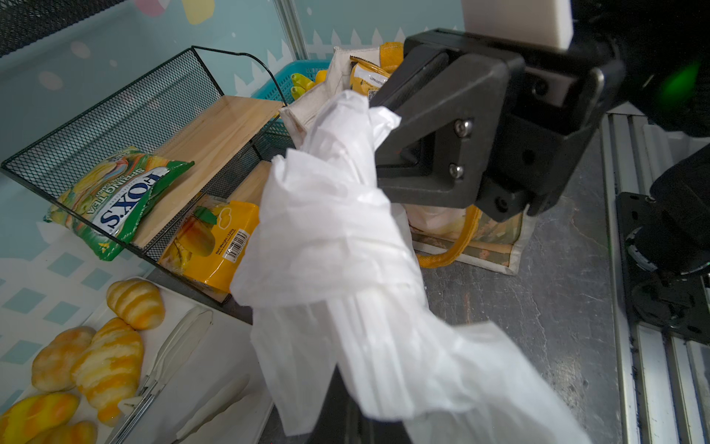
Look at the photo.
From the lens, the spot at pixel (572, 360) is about 28.8 centimeters away.
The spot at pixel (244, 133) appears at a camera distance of 38.2 centimeters.
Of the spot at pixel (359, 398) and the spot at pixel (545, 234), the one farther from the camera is the spot at pixel (545, 234).
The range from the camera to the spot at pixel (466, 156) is 11.1 centimeters.
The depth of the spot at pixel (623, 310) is 30.9 centimeters.
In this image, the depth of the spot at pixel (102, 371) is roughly 33.3 centimeters.
